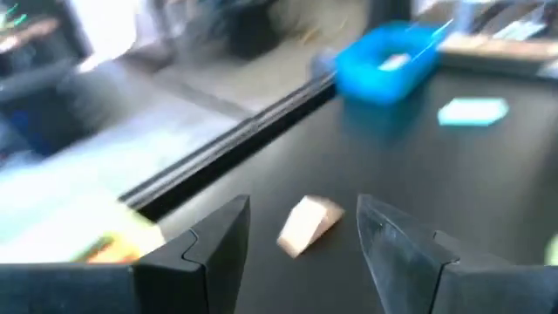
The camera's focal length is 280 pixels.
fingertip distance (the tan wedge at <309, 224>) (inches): 7
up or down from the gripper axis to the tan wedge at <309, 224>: down
